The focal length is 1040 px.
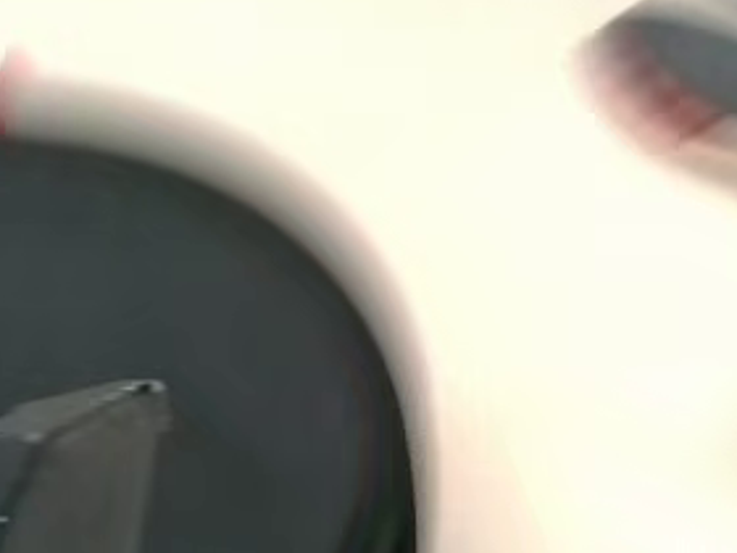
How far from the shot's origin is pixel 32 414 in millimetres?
87

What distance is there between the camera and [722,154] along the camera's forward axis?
0.411m

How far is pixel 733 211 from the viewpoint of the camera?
1.226 feet

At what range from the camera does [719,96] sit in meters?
0.450

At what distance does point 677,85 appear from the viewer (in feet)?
1.461

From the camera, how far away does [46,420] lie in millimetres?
84

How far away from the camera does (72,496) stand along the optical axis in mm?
79
